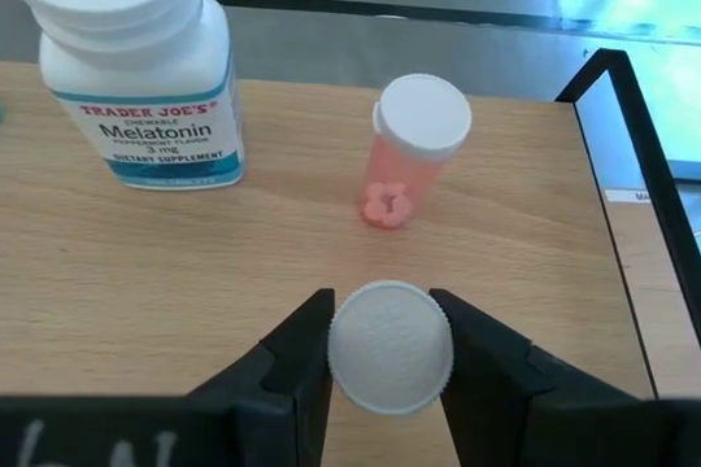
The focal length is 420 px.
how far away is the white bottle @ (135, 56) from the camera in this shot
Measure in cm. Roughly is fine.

roughly 11 cm

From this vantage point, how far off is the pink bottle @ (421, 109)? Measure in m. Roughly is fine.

roughly 0.12 m

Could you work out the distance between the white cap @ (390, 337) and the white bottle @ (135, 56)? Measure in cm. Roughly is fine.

roughly 10 cm

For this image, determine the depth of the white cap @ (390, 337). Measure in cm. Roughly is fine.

roughly 9 cm

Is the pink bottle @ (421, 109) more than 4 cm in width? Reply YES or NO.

NO

